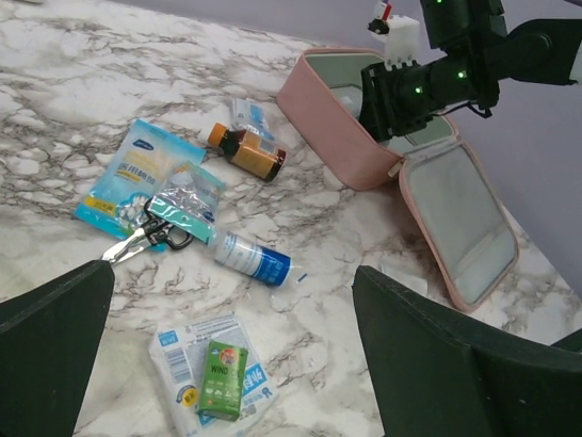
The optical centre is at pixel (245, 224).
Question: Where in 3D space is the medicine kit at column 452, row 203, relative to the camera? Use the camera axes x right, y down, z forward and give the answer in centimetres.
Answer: [28.9, -3.0, 58.1]

